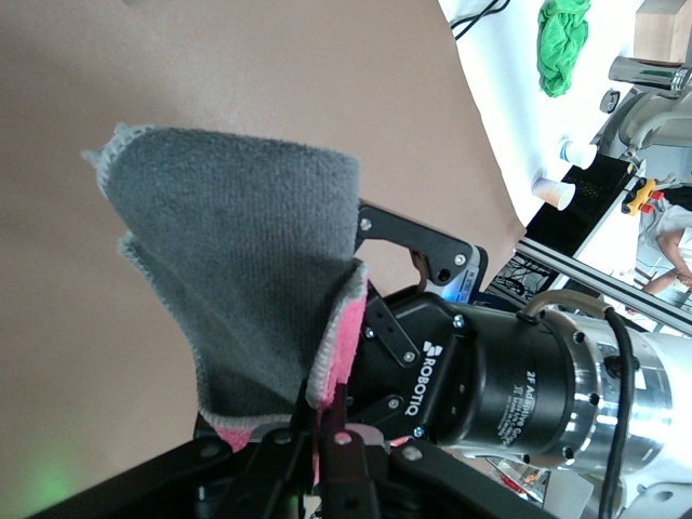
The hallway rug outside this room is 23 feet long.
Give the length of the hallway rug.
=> 23 feet
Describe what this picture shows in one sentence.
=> A black and silver robot gripper holds a gray and pink cloth over a tan surface, with a green cloth and paper cups on a white surface in the background.
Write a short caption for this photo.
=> Robot gripper with a two-tone cloth
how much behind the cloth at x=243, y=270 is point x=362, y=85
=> 48.3cm
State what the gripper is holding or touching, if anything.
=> The gripper is holding a gray and pink cloth.
